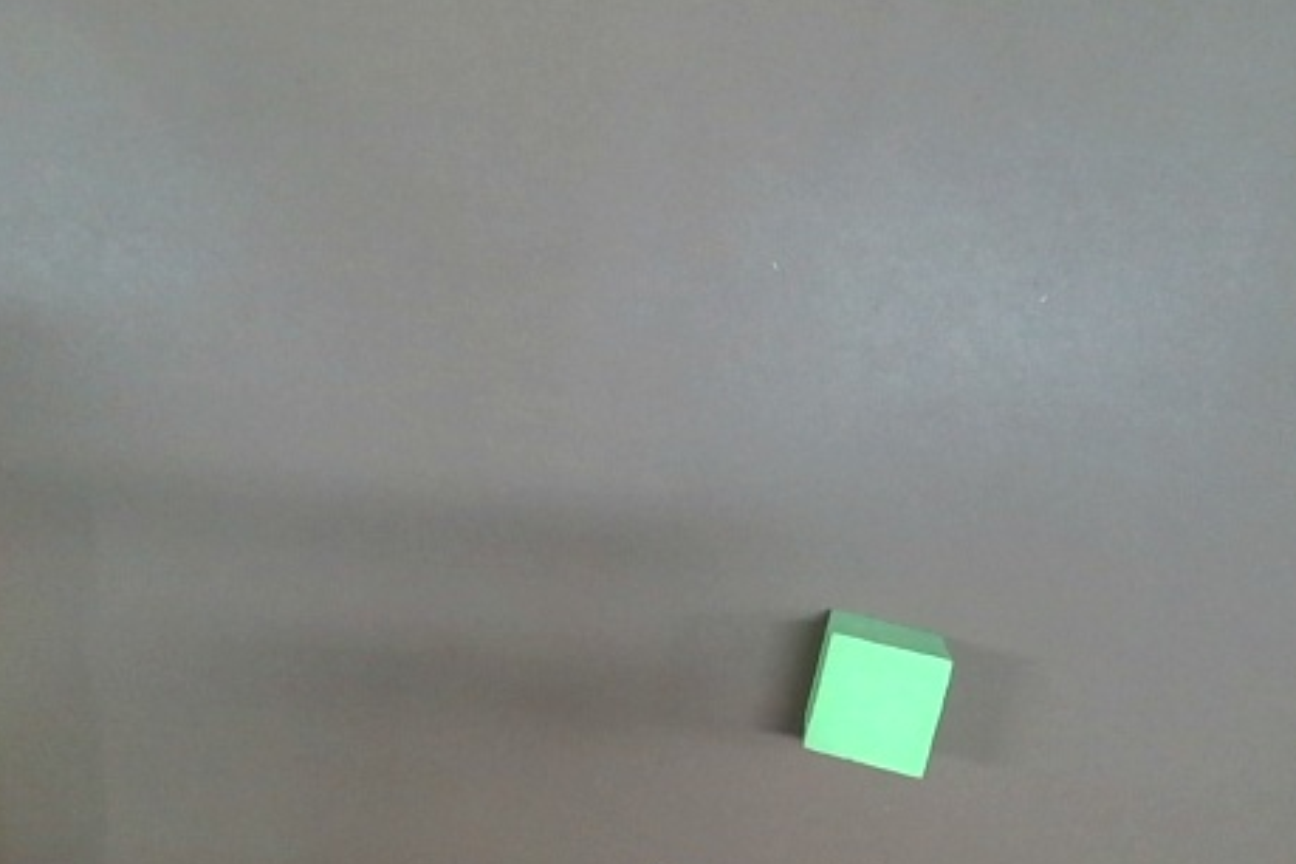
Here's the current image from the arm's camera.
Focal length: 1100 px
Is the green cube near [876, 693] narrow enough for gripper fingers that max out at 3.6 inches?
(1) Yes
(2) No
(1) Yes
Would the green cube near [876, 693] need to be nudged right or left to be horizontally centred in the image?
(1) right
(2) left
(2) left
